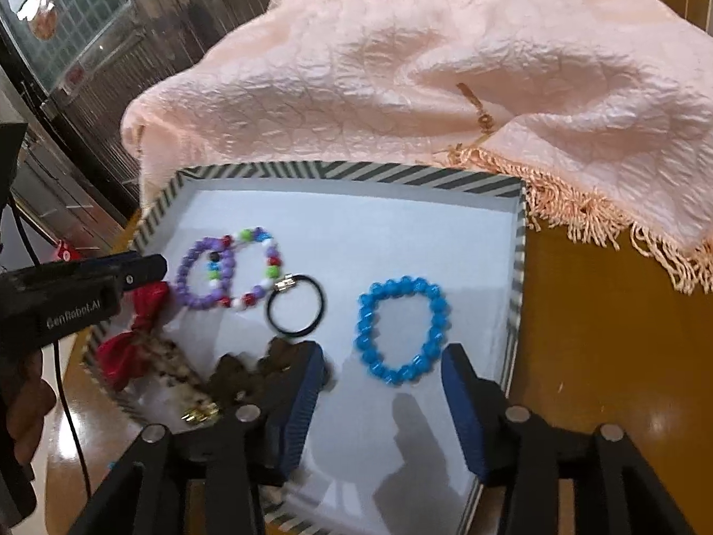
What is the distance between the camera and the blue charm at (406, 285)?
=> 20.3 centimetres
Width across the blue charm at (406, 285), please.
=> 5.2 centimetres
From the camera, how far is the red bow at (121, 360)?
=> 20.3 centimetres
